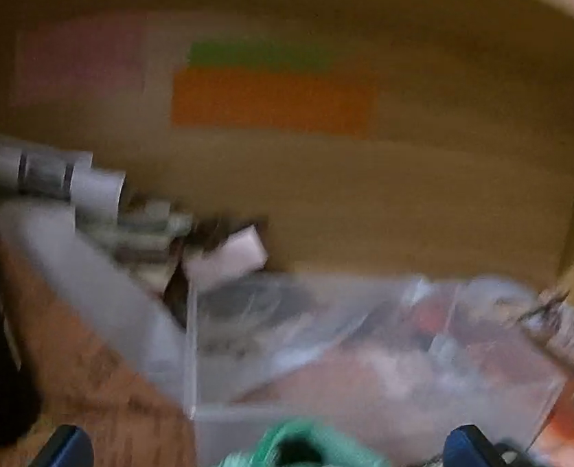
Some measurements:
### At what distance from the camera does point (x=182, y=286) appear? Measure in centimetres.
38.0 cm.

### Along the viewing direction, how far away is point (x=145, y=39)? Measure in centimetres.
37.6 cm.

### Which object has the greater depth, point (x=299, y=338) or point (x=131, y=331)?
Point (x=299, y=338).

